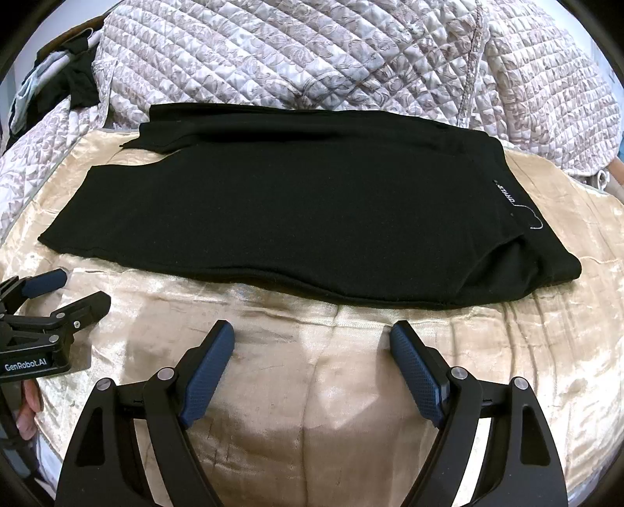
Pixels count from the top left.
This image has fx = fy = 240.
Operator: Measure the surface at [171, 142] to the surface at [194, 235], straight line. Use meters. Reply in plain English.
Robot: Somewhere around 0.240 m.
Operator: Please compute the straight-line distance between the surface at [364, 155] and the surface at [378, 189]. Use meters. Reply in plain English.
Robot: Around 0.058 m.
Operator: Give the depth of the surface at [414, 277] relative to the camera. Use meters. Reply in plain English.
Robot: It's roughly 0.119 m from the lens.
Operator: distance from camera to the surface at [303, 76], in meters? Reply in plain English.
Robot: 0.303 m from the camera.
